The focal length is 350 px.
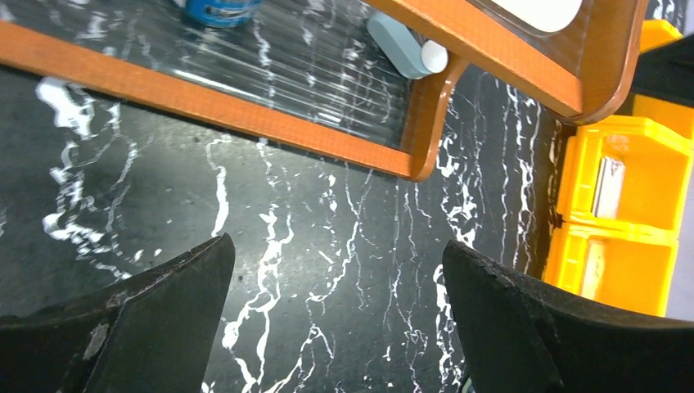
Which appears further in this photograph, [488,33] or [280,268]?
[280,268]

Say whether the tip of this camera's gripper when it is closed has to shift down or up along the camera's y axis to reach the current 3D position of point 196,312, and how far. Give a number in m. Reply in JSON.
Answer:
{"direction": "down", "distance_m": 0.018}

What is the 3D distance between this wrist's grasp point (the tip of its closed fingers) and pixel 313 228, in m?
0.151

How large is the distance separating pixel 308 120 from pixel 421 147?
10.2cm

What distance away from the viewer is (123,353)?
2.95 inches

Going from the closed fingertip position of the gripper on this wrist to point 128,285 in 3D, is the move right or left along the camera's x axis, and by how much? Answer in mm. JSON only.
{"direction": "left", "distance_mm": 53}

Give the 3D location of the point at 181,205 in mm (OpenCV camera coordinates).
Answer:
(-112, 4, 248)

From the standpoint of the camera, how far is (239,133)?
0.262 m

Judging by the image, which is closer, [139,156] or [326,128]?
[139,156]

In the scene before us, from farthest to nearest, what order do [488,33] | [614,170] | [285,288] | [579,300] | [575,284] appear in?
[614,170] → [575,284] → [285,288] → [488,33] → [579,300]

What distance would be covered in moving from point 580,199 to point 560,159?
0.060 metres

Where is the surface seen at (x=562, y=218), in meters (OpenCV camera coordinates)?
(0.277, 0.023, 0.438)

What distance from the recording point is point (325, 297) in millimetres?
311

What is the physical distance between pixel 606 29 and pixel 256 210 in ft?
0.817

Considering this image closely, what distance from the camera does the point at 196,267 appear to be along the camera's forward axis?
11.1 centimetres

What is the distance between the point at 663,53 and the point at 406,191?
0.206m

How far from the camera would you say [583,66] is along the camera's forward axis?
7.76 inches

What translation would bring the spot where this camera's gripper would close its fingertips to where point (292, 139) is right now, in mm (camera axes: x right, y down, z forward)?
(-34, -63, 116)

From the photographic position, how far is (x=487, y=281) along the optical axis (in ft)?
0.335

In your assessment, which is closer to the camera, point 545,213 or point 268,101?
point 268,101

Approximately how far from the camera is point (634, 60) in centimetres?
18.9

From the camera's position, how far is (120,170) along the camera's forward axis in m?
0.229

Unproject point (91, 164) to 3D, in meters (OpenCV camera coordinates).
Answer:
(-0.157, -0.023, 0.221)

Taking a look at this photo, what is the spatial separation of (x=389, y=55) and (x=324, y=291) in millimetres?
213

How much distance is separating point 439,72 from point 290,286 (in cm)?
21.5

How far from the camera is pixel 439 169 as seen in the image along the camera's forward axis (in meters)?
0.359

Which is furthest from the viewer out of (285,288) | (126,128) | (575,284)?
(575,284)
